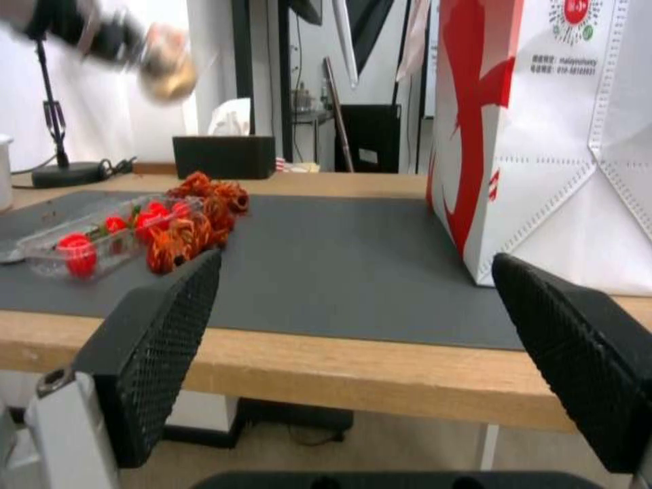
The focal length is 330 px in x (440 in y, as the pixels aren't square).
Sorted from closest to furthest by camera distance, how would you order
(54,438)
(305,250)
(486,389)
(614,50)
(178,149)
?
(54,438), (486,389), (614,50), (305,250), (178,149)

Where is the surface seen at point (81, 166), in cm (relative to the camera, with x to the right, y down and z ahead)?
(-60.3, -14.6, 80.2)

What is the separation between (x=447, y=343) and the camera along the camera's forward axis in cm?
25.2

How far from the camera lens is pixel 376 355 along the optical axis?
0.24 m

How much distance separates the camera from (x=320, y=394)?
0.23 m

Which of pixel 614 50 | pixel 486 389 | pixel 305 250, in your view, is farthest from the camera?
pixel 305 250

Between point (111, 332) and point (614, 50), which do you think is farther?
point (614, 50)

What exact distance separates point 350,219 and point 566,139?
293 millimetres

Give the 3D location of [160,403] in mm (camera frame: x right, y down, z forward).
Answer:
(-42, 30, 82)

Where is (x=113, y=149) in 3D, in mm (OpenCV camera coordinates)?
(-619, -208, 946)

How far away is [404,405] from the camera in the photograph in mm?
221

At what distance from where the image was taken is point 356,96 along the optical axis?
2.83 metres

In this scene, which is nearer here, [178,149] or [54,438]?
[54,438]

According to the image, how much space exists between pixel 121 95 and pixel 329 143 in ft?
5.90

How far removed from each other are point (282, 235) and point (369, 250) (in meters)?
0.13

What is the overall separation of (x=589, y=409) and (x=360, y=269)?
287mm

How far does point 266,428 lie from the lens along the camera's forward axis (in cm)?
116.0

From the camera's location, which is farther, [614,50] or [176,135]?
[176,135]

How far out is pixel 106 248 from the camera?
0.37 meters

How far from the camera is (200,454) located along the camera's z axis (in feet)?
3.54

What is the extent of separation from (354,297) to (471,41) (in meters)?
0.23

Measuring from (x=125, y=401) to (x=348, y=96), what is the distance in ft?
9.57

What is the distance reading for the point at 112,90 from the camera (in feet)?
2.96
